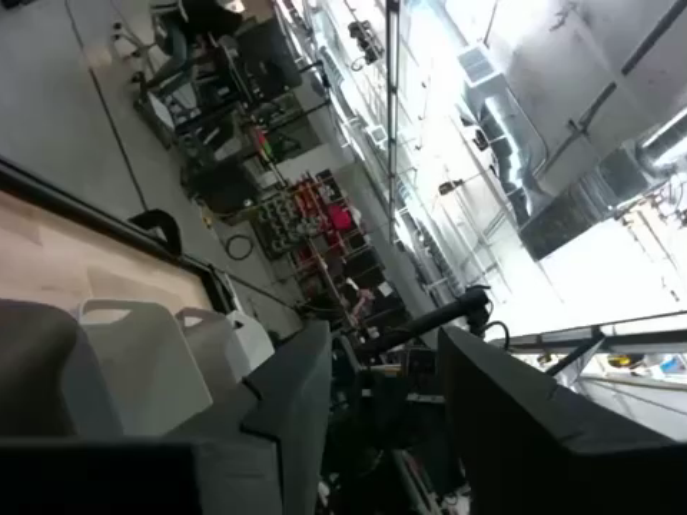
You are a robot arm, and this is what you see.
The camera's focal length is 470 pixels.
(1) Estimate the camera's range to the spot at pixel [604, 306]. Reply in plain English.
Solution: 309 cm or so.
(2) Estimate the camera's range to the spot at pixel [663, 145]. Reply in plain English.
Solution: 206 cm or so.
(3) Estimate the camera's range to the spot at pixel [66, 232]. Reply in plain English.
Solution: 51 cm or so.
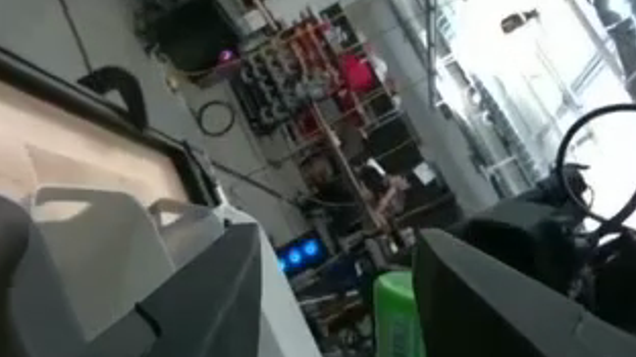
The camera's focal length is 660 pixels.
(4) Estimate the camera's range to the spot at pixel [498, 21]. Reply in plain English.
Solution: 445 cm or so.
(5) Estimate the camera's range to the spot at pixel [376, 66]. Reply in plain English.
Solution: 426 cm or so.
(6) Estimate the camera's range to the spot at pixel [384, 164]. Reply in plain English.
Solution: 425 cm or so.
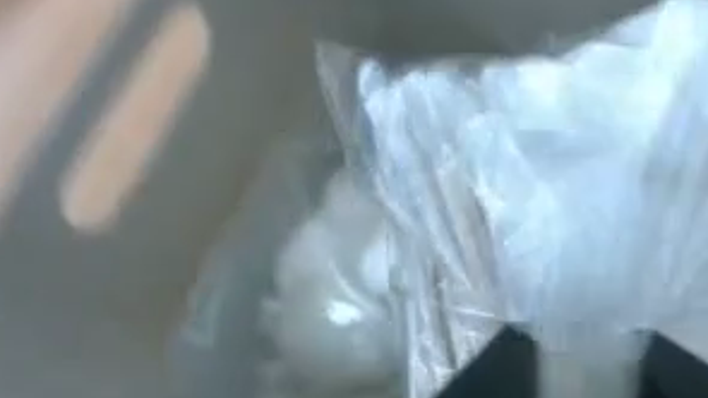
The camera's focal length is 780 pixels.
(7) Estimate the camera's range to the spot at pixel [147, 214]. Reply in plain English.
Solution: 21 cm or so.
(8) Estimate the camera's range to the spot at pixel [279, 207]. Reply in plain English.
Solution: 24 cm or so.
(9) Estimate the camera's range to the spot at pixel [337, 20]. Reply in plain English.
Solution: 23 cm or so.
